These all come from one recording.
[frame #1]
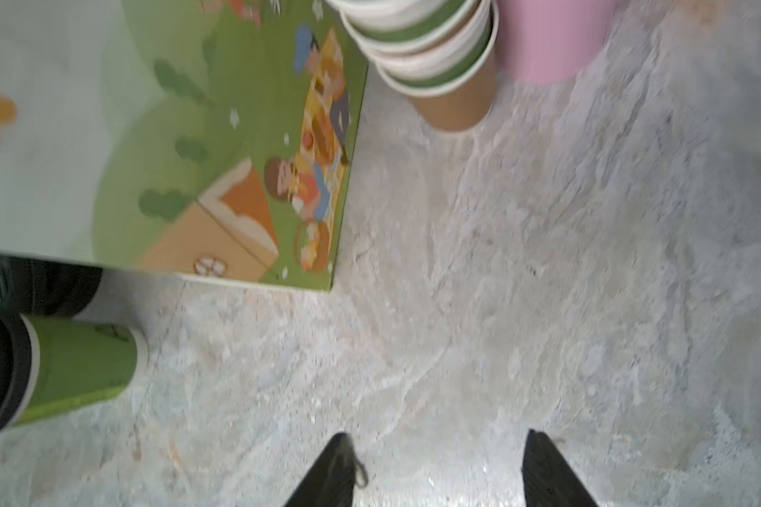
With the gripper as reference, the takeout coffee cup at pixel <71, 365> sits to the left.
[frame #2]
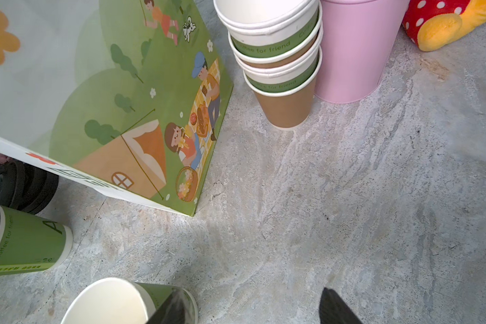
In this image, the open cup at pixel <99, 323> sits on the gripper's left.
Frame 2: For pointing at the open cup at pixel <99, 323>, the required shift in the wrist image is down.
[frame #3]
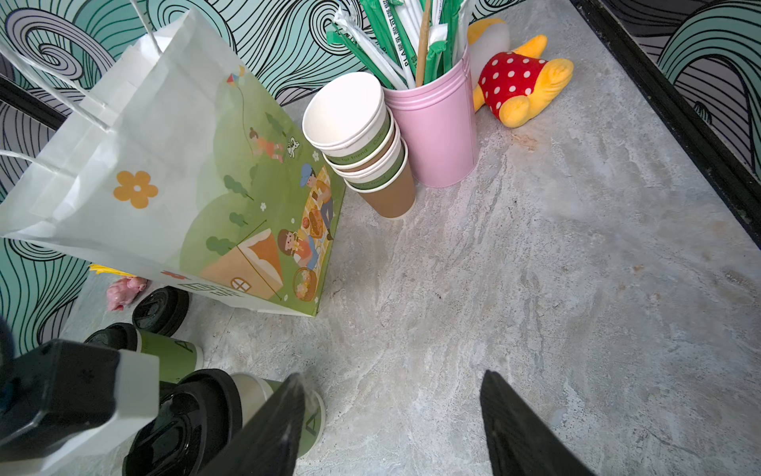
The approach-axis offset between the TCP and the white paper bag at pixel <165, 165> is 14.8 centimeters.
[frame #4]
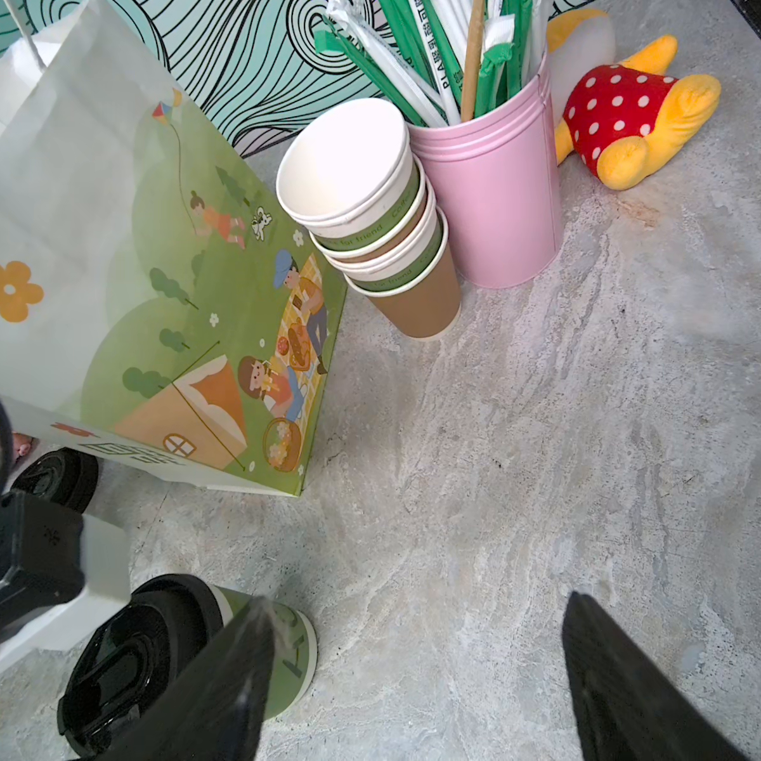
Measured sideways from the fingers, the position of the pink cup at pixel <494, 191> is 5.8 centimeters to the right.
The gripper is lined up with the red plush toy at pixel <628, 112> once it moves 17.3 centimeters to the right and 10.9 centimeters up.
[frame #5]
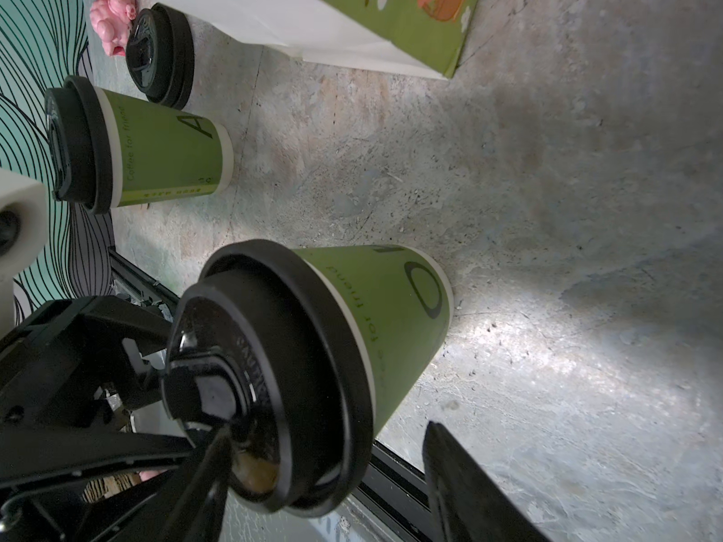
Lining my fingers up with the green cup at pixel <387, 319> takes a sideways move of 2.3 centimeters to the right.
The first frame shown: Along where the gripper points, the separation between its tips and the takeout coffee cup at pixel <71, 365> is 17.1 centimeters.
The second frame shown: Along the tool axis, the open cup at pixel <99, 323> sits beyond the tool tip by 6.0 centimeters.
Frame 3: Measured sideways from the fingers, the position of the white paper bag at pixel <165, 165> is 17.3 centimeters to the left.
